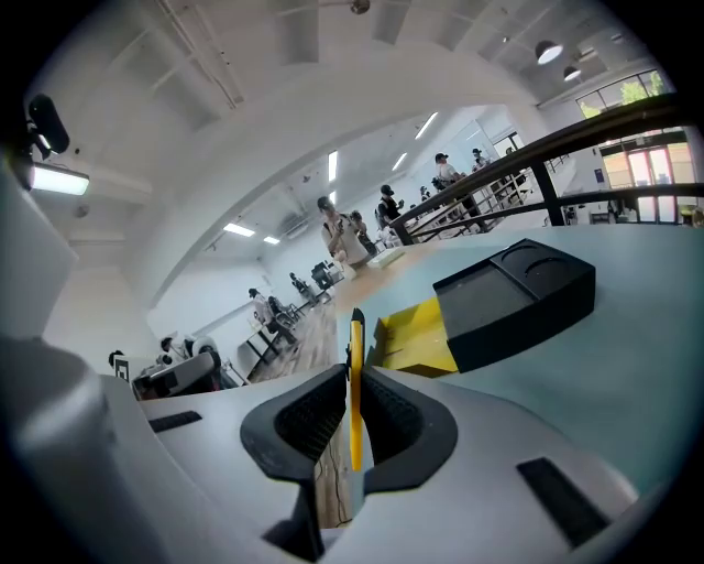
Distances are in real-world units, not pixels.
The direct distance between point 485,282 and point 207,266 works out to 4.87 metres.
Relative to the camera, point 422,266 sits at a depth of 0.77 metres.
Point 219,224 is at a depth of 1.50 metres.
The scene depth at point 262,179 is 1.42 metres.
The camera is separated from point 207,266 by 3.27 metres.
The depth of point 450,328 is 0.23 metres.
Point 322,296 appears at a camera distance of 5.44 metres.
